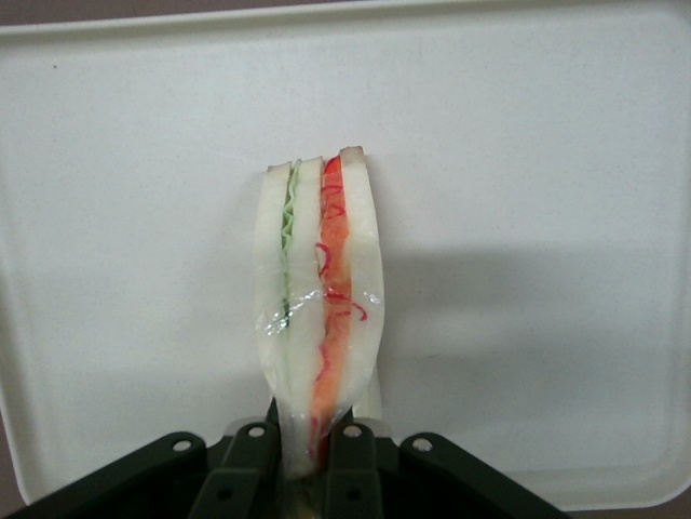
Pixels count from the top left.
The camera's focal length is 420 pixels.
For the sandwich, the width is 45 mm.
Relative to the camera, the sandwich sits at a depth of 141 mm.
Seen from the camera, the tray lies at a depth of 208 mm.
